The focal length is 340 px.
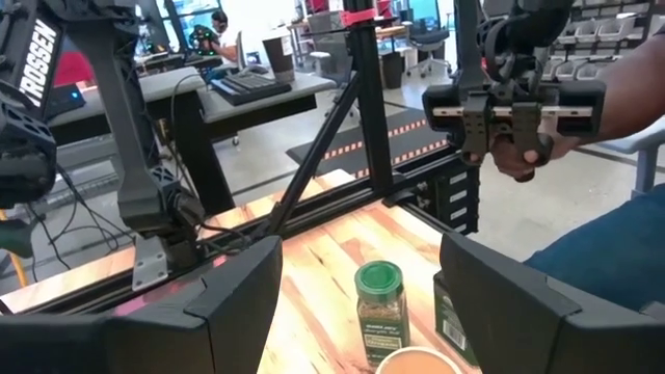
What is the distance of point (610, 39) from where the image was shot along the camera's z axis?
240.3 centimetres

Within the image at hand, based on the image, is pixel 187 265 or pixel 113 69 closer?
pixel 113 69

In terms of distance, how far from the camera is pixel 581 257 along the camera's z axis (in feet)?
1.835

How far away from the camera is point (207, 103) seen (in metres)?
0.906

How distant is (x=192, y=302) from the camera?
0.202 feet

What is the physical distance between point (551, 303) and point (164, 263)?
573 millimetres

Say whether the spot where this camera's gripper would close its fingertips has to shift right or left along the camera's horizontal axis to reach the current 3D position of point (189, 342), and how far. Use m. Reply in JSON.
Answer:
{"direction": "left", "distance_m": 0.032}

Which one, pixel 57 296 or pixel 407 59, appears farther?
pixel 407 59

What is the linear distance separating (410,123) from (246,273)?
327.0cm

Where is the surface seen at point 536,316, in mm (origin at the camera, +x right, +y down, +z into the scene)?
(38, 24, 63)

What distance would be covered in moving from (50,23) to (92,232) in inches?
100.15

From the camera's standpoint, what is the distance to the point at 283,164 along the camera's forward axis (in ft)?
9.165

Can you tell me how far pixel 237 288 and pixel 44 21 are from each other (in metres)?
0.413

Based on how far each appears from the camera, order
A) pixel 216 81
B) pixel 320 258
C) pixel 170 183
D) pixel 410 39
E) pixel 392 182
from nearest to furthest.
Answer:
pixel 170 183 → pixel 320 258 → pixel 392 182 → pixel 216 81 → pixel 410 39

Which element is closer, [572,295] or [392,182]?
[572,295]

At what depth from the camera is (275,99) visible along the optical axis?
86.5 cm

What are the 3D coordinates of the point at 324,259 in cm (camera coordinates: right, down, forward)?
(-1.6, 10.5, 51.4)

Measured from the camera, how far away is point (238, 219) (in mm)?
662

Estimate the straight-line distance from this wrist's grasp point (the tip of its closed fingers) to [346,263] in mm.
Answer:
396

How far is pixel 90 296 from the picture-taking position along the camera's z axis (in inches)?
19.95

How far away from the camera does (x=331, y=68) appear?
11.060 ft

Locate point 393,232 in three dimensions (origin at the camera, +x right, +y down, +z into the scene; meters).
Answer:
(0.094, 0.067, 0.544)

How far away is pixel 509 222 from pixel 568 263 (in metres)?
1.232

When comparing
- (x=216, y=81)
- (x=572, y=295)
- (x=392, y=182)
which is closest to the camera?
(x=572, y=295)

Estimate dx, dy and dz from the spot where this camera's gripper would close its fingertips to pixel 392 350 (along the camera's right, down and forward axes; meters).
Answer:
(0.045, 0.136, 0.215)

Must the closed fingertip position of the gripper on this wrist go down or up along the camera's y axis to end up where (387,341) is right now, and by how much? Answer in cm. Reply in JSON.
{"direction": "down", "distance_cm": 12.4}

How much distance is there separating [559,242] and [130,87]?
747 mm
